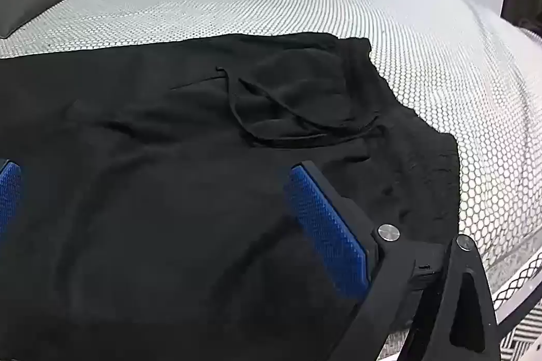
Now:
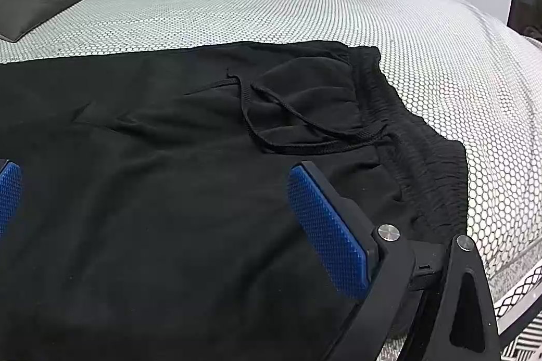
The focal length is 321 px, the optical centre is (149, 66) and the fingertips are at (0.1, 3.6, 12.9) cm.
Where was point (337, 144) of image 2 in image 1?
[327, 137]
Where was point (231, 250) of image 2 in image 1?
[222, 244]
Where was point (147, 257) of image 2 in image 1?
[137, 254]
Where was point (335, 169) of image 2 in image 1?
[325, 163]
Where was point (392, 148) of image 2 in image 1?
[382, 141]
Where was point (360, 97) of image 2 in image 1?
[351, 89]
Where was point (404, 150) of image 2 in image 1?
[395, 142]
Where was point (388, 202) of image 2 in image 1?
[378, 196]
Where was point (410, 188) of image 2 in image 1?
[401, 182]
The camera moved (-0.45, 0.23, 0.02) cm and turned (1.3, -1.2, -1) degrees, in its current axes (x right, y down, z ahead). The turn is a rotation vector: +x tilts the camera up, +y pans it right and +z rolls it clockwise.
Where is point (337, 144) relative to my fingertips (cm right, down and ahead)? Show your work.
Match in image 1: (327, 137)
Lens distortion: too large to triangulate
Depth by eye ≈ 21.8 cm
Right of the camera ≈ 15.0 cm
Down from the camera ≈ 6.2 cm
Offset = (right, down, depth) - fingertips = (15.0, 6.2, 21.8) - (0.1, 3.6, 12.9) = (14.9, 2.6, 8.9) cm
Is that point where the fingertips would close? no
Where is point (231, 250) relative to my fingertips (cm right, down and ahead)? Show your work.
Match in image 1: (222, 244)
Lens distortion: too large to triangulate
Depth by eye ≈ 15.4 cm
Right of the camera ≈ 4.6 cm
Down from the camera ≈ 10.4 cm
Offset = (right, down, depth) - fingertips = (4.6, 10.4, 15.4) - (0.1, 3.6, 12.9) = (4.5, 6.8, 2.5) cm
Is that point where the fingertips would close? no
